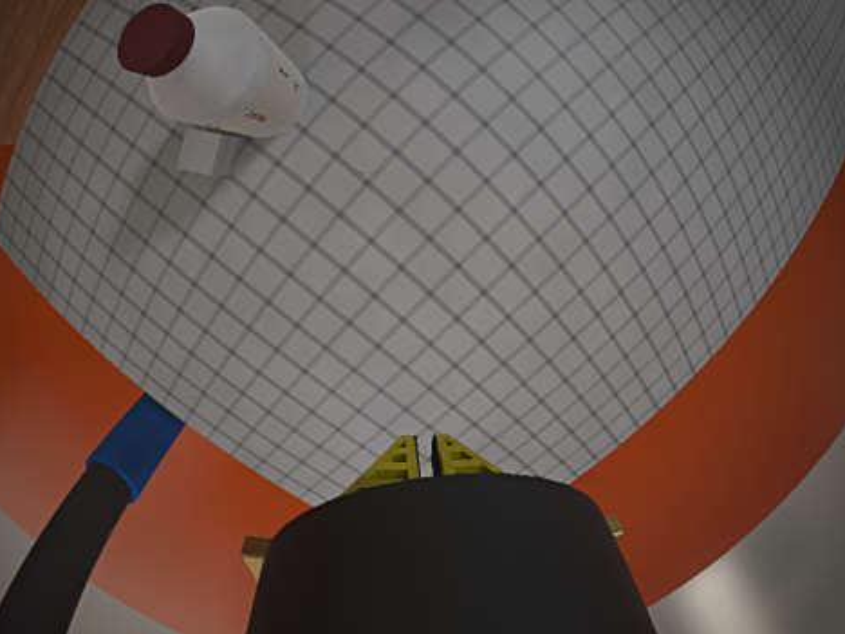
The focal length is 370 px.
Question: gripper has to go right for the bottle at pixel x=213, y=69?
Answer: No

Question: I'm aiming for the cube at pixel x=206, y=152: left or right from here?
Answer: Left

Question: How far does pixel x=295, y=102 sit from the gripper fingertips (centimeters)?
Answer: 22.1 cm

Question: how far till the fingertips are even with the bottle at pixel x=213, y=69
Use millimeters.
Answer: 66 mm

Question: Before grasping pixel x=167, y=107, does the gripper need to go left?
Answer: Yes

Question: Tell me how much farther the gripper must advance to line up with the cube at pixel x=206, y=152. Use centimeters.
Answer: 15.8 cm

